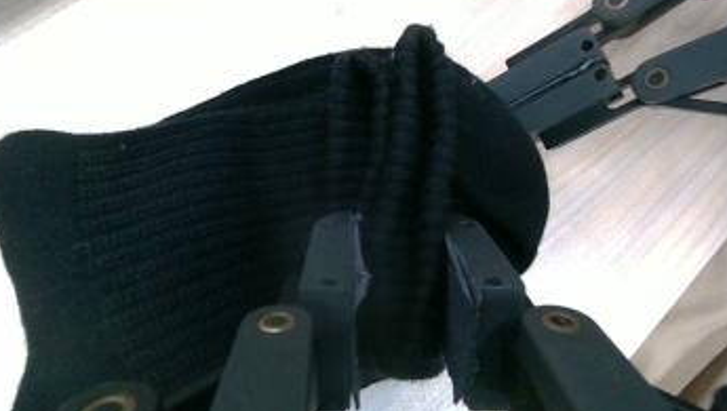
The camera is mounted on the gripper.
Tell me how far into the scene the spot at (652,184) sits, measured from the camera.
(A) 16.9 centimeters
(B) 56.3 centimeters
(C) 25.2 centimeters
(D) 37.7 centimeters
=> (A)
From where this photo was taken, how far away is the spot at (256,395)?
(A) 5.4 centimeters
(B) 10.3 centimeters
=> (A)
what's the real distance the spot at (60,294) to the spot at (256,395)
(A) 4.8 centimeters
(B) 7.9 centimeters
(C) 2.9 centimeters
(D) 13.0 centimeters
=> (A)
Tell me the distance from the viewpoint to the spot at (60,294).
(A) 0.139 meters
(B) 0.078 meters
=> (B)
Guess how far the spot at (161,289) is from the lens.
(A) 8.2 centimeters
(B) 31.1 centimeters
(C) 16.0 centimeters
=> (A)
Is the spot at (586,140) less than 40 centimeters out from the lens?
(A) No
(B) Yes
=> (B)
